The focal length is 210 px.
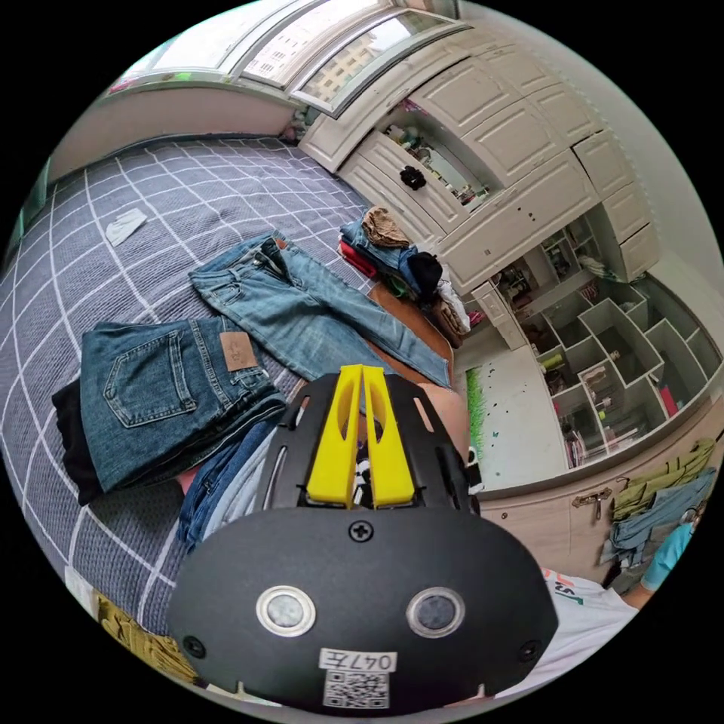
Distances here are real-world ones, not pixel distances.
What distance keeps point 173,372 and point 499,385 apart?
3118mm

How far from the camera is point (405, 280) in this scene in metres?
1.436

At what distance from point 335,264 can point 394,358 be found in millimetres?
652

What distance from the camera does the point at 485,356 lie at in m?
3.036

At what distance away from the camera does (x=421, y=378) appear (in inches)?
46.94

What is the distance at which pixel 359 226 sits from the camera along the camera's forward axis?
3.939 feet

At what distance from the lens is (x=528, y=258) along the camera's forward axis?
7.805 ft

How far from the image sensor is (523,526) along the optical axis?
1219mm

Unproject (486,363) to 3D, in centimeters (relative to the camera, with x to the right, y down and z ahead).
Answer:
(187.5, -5.9, 293.6)

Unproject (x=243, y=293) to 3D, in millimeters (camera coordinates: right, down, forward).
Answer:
(-417, -255, 648)

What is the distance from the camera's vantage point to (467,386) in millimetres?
2946

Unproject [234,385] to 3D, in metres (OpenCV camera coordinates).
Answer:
(-0.319, 0.045, 0.470)

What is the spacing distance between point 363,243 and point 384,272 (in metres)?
0.280

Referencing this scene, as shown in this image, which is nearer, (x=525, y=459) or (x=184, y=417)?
(x=184, y=417)

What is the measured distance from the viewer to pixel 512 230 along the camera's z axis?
64.17 inches

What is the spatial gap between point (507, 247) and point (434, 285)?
51.95 inches

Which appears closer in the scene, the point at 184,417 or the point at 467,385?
the point at 184,417

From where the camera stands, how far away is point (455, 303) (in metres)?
1.623

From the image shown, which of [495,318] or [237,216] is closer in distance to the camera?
[237,216]

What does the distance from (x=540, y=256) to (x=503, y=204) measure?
145.3 centimetres

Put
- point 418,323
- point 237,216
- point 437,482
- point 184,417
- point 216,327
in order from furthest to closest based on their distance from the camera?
1. point 418,323
2. point 237,216
3. point 216,327
4. point 184,417
5. point 437,482

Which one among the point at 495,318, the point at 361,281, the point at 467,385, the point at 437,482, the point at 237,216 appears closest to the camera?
the point at 437,482

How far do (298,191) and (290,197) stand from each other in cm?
17.0
